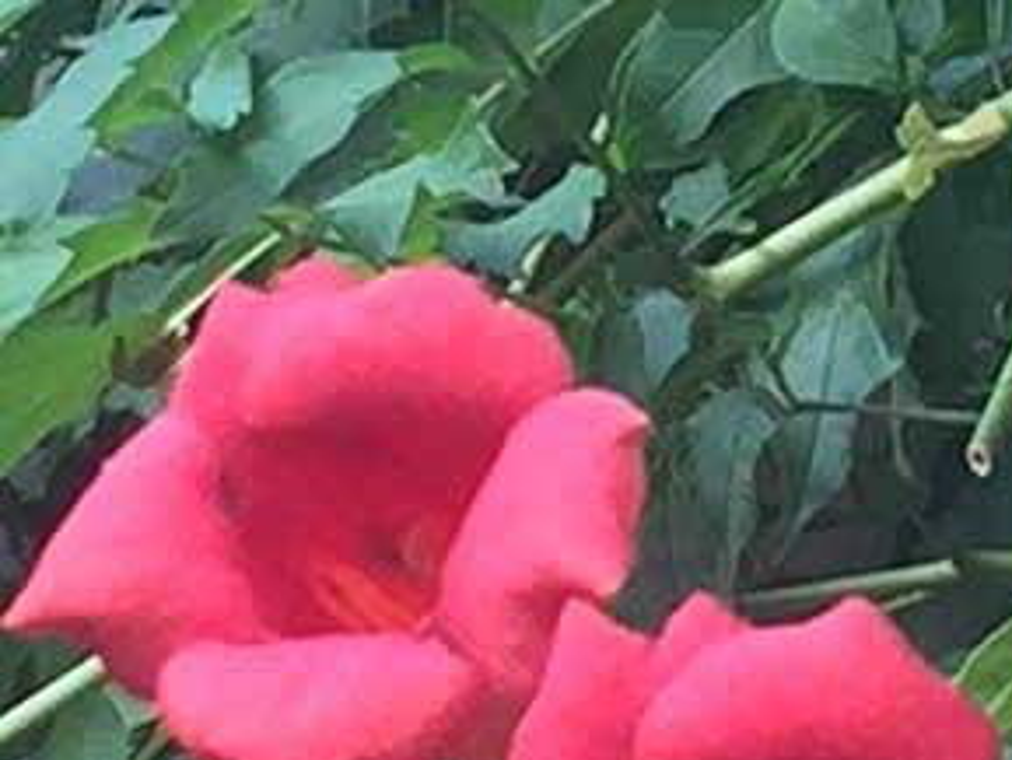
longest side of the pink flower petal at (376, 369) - 3.5cm
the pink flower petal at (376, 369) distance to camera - 60.4cm
